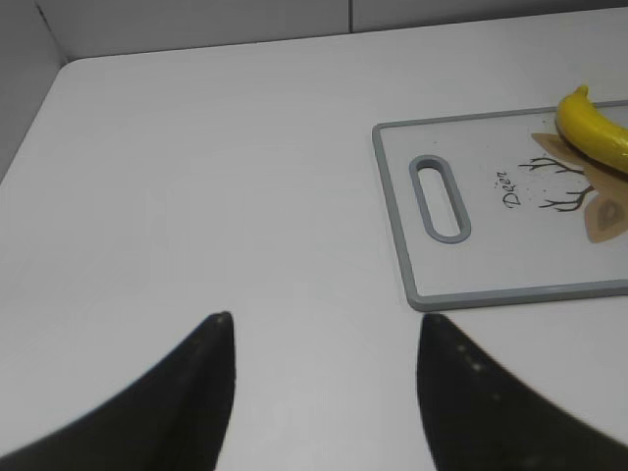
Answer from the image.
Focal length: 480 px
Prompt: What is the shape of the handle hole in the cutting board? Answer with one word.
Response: Oblong

Prompt: depth of the board at pixel (491,255)
Roughly is fine.
Response: about 394 mm

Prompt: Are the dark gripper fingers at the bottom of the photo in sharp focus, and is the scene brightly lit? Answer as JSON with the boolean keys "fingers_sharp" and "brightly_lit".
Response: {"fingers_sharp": false, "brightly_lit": true}

Prompt: The point at (13,235) is how far from the camera? Roughly is fine.
Response: about 451 mm

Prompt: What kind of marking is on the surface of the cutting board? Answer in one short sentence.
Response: It has dark, branch-like lines next to some brown shapes.

